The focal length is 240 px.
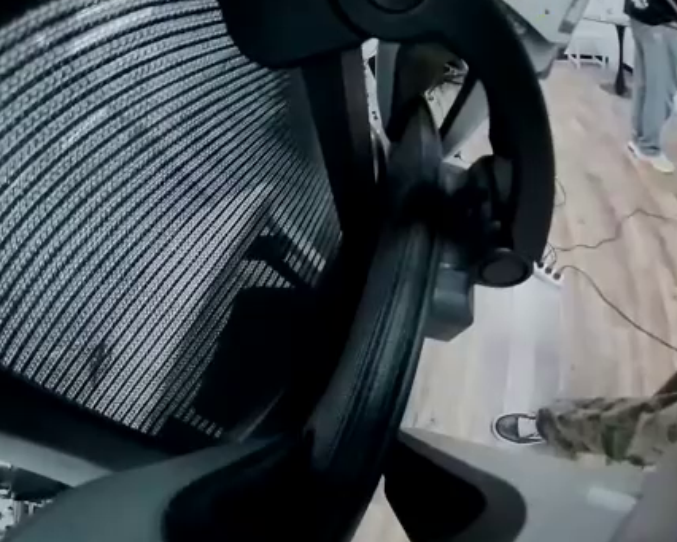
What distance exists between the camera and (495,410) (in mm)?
634

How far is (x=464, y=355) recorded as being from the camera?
31.56 inches

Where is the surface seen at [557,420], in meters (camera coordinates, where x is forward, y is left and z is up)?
(0.490, -0.686, -0.429)

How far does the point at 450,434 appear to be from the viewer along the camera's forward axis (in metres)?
0.650

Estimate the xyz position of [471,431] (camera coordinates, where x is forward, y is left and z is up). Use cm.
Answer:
(62.8, -45.4, -52.4)

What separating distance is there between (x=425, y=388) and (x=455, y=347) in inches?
7.87

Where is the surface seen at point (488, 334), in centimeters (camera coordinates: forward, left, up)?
(80.5, -57.7, -22.6)

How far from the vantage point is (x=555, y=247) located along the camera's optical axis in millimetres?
872

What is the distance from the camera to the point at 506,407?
2.044ft

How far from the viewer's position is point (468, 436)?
62.3 cm

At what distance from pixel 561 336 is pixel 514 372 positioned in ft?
0.777

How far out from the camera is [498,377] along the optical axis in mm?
696

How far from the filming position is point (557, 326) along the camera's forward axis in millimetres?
691

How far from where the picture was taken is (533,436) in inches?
20.60

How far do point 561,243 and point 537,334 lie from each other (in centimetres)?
48.8
